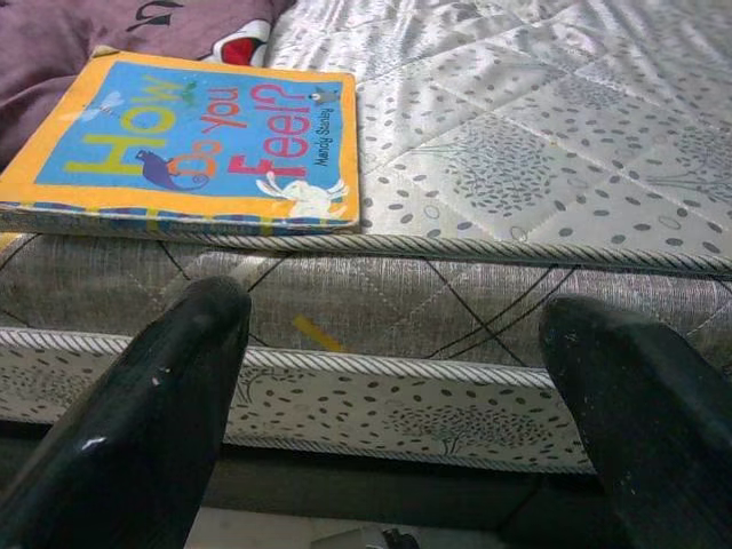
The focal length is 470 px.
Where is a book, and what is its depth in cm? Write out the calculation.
Location: (196, 137)
Endpoints: (37, 130), (357, 153)
Apparent span = √((357 − 37)² + (153 − 130)²) = 321 px
True span ≈ 18.6 cm
Depth = focal length × true span ÷ apparent span = 470 × 18.6 ÷ 321 = 27.2 cm
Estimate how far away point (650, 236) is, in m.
0.24
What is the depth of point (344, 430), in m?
0.33
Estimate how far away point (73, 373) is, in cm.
29.8
